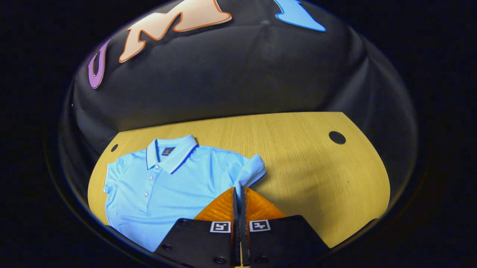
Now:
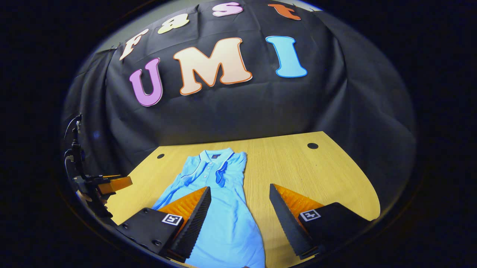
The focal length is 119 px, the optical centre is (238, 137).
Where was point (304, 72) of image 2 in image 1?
[320, 27]
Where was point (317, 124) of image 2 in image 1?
[336, 101]
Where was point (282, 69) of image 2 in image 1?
[286, 15]
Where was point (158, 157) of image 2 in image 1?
[112, 149]
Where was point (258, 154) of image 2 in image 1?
[238, 152]
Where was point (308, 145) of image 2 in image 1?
[330, 135]
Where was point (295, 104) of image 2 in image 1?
[308, 63]
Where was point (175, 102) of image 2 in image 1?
[117, 75]
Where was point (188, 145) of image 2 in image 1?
[142, 130]
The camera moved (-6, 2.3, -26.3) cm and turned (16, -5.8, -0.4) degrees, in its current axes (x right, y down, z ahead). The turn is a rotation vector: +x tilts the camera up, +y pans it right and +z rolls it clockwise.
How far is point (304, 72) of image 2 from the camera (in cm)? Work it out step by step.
Match in image 1: (320, 27)
Lens distortion: too large to triangulate
Estimated depth ≈ 44.9 cm
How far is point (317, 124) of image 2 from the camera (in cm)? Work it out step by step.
Match in image 1: (336, 101)
Lens distortion: too large to triangulate
Estimated depth ≈ 57.8 cm
